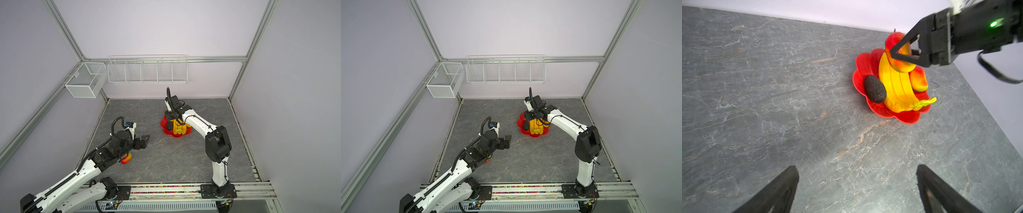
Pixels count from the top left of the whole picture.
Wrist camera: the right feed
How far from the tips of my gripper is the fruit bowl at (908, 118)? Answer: 27.3 cm.
